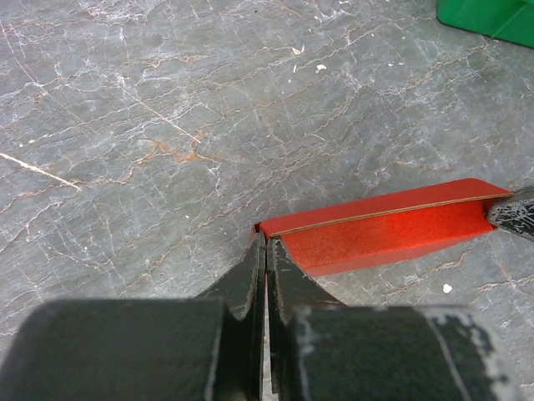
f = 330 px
Q1. hmm, the green crate at column 506, row 20... left of my hand or right? Reply in plain English.
A1. To bring the tool in line with the green crate at column 506, row 20, nudge it right.

Q2. By how much should the gripper move forward to bring its tips level with the green crate at column 506, row 20? In centimeters, please. A rough figure will do. Reply in plain English.
A2. Only counting the approach direction, the green crate at column 506, row 20 is forward of the fingertip plane by 22 cm.

